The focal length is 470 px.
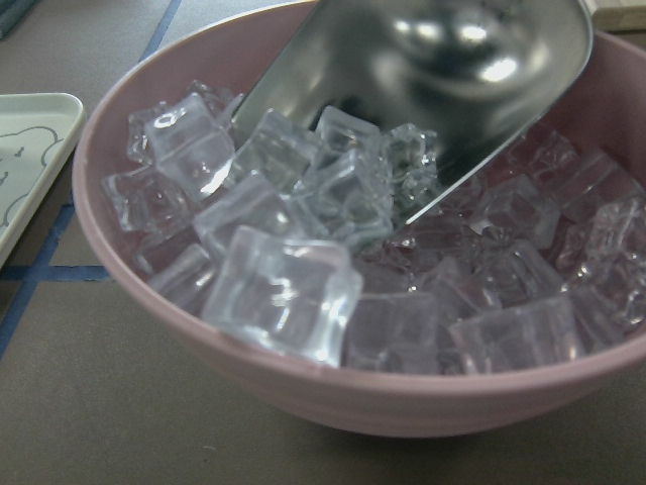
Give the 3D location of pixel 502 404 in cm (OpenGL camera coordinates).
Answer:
(4.2, -3.8, -11.1)

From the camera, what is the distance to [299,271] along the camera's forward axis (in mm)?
100

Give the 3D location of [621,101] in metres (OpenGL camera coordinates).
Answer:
(0.111, 0.054, -0.174)

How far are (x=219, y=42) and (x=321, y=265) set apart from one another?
0.143 meters

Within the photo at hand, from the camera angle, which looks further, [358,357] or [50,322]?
[50,322]

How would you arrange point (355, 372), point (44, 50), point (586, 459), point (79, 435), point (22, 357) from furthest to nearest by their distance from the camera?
point (44, 50)
point (22, 357)
point (79, 435)
point (586, 459)
point (355, 372)

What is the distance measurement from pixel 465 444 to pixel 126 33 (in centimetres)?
41.3

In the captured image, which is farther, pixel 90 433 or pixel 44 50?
pixel 44 50

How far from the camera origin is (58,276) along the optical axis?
0.835ft

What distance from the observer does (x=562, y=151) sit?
0.193 meters

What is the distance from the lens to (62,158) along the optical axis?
1.000 ft

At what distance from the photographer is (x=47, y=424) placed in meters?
0.205

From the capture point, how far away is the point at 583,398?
0.625 feet

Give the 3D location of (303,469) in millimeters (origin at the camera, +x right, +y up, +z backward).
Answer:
(-8, -88, -185)

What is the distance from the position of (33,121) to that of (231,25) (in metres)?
0.222

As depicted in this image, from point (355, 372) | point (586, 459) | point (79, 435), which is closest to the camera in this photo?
point (355, 372)

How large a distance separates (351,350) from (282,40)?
153mm

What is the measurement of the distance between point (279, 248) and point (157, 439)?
0.139m

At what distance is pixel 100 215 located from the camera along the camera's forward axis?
14.3cm

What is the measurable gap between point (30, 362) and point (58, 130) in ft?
0.591

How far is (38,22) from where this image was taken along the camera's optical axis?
0.438m

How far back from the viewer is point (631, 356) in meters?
0.092
